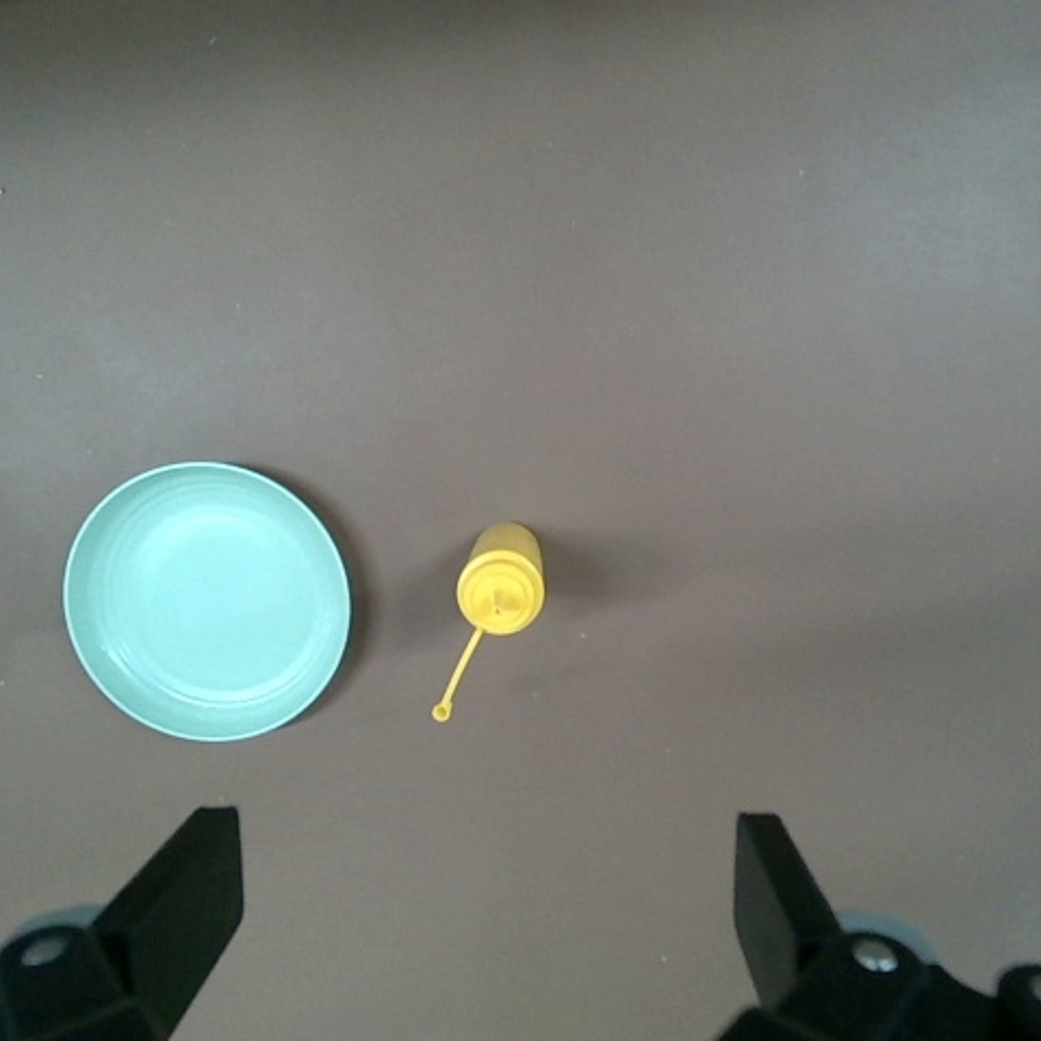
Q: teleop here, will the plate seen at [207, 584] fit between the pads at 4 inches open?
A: no
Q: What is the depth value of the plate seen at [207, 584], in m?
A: about 0.597 meters
